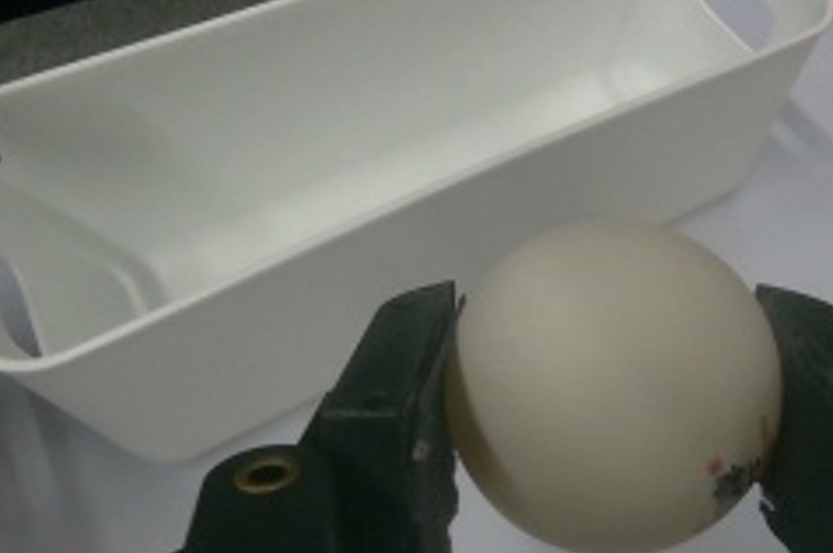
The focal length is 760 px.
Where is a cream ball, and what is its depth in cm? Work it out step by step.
Position in the image: (610, 390)
Opposite edges: (456, 390), (782, 390)
Size in the image = 782 - 456 = 326 px
Physical size ≈ 3.2 cm
Distance = focal length × physical size / size in the image = 760 × 3.2 / 326 = 7.5 cm
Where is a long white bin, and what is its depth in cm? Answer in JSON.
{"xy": [365, 113], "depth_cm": 29.9}
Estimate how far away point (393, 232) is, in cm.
21.3
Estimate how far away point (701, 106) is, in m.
0.247
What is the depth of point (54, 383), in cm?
18.4
